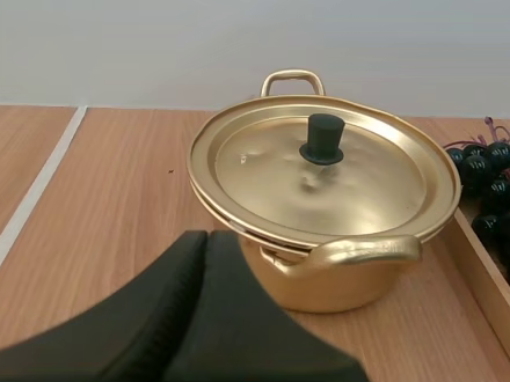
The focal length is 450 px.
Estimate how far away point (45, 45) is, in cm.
44.5
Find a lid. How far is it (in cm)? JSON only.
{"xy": [303, 171], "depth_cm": 26.8}
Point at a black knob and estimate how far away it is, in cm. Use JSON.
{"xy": [321, 151], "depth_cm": 27.3}
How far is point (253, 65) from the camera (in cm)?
46.7
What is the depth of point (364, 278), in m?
0.242
